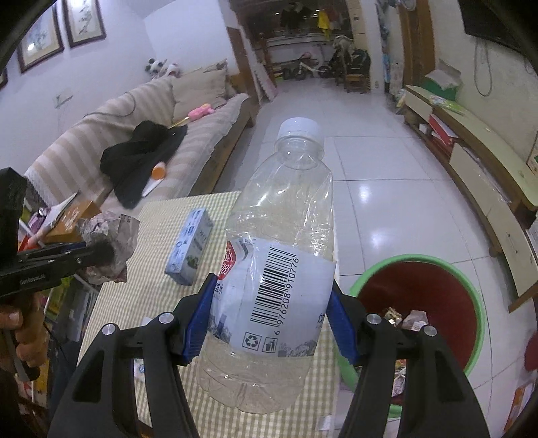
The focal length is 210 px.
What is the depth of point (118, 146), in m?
0.784
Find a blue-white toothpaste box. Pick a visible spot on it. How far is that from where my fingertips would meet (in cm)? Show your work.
Where the fingertips would meet: at (270, 284), depth ≈ 12.9 cm
Blue-white toothpaste box: at (184, 260), depth ≈ 32.9 cm
Forward = object depth − fingertip depth = 32.9 − 12.9 = 20.0 cm
Right of the fingertips ≈ -14.6 cm
Down from the fingertips ≈ 2.1 cm
Straight-line distance = √(forward² + right² + down²) = √(20.0² + (-14.6)² + 2.1²) = 24.9 cm
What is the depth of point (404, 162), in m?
1.140
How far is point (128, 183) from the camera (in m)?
0.737
